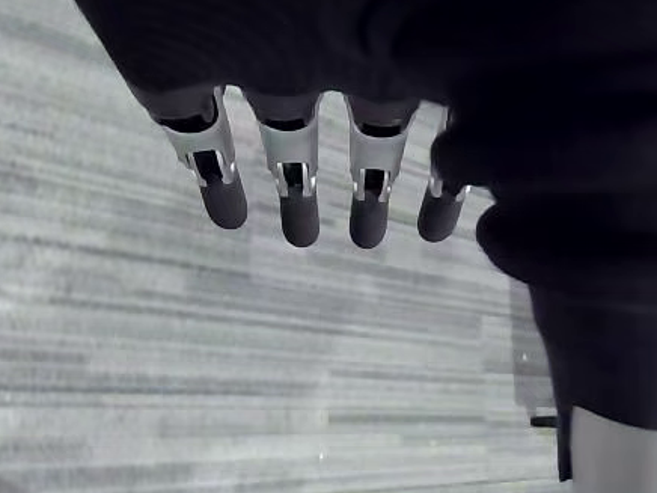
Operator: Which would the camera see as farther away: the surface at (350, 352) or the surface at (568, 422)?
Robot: The surface at (350, 352).
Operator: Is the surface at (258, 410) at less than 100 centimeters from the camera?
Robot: Yep.
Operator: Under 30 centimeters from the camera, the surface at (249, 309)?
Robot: Nope.
